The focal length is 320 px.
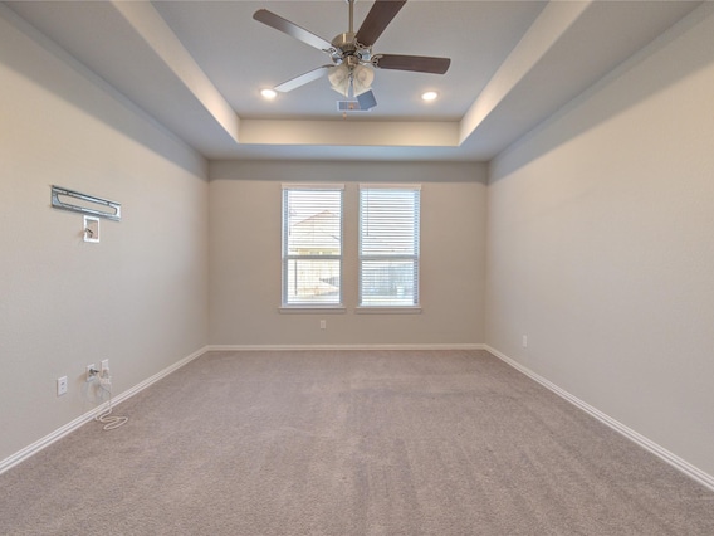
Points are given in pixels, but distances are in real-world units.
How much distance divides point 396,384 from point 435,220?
90.5 inches

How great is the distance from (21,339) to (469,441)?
2774mm

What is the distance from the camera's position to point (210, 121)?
3.08 metres

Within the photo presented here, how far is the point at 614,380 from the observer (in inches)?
89.6

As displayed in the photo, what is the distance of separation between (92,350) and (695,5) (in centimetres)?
428

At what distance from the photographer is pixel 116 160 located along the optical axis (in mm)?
2533

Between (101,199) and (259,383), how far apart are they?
203 centimetres

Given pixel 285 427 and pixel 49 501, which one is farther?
pixel 285 427

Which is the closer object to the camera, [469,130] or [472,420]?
[472,420]

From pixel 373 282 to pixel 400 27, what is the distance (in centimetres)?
284

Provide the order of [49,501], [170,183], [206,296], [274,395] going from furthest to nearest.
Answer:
[206,296], [170,183], [274,395], [49,501]

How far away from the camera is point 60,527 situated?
1346mm

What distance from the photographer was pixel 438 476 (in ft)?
5.64

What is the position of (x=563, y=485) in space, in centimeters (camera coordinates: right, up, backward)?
(107, -112, -167)

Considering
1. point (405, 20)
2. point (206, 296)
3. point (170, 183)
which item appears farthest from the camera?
point (206, 296)

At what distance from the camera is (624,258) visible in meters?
2.21

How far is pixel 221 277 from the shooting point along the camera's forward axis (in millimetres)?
4216

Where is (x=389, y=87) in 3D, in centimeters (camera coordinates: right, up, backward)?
(30, 170, -299)

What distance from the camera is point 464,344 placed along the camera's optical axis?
171 inches

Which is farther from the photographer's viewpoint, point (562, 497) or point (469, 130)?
point (469, 130)

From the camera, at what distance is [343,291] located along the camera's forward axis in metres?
4.32

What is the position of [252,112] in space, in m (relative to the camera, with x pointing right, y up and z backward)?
(-1.17, 1.72, -3.49)

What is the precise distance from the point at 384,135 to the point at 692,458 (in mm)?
3565
